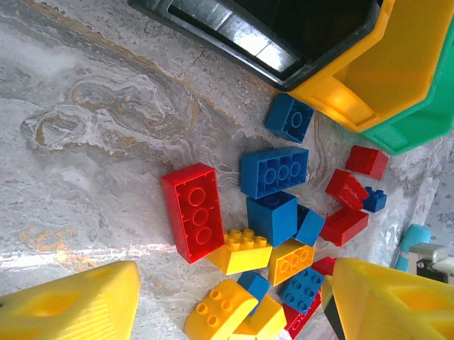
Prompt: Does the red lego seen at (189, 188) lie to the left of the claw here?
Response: Yes.

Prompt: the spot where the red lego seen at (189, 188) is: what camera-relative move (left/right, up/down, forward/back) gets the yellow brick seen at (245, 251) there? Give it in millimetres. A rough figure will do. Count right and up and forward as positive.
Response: [-38, 52, -35]

